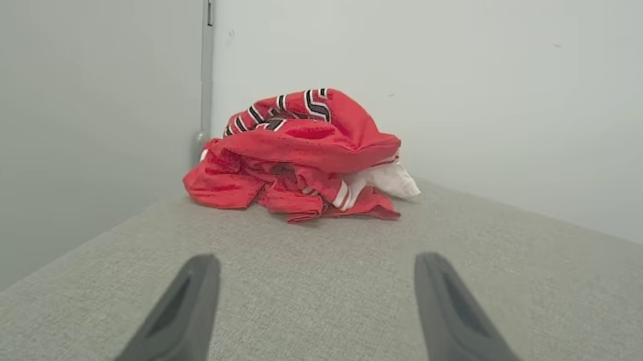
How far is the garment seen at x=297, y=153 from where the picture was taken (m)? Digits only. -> 0.409
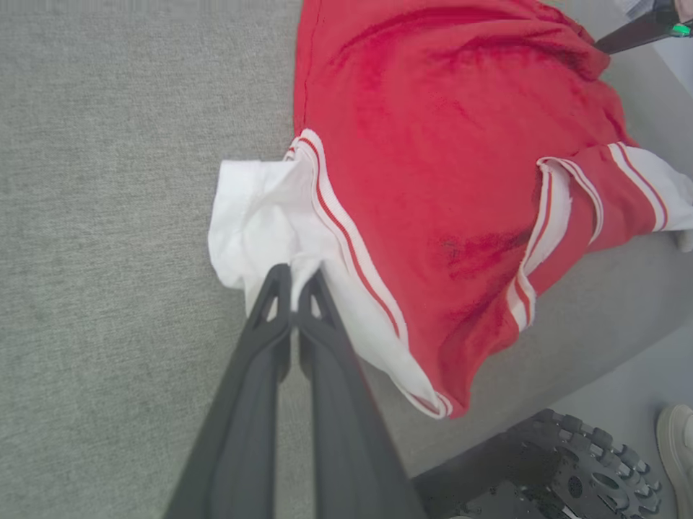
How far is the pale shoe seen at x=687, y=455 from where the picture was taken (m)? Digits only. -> 0.754
